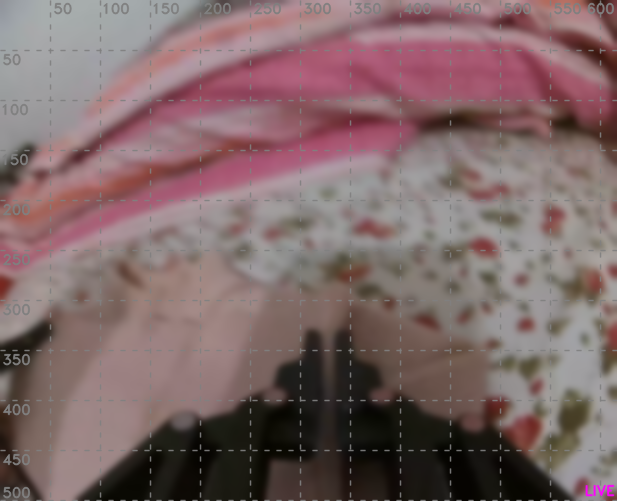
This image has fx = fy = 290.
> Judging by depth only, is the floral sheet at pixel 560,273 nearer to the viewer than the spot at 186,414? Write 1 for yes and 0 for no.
0
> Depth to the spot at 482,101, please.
approx. 9.5 in
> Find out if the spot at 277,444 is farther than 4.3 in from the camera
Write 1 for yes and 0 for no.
0
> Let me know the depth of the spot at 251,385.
approx. 5.1 in
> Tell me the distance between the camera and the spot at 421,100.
approx. 10.2 in
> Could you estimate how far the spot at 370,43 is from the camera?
approx. 9.6 in
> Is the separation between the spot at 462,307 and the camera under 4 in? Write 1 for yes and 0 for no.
0
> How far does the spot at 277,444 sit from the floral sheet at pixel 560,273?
approx. 6.7 in
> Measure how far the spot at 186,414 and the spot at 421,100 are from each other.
approx. 12.4 in
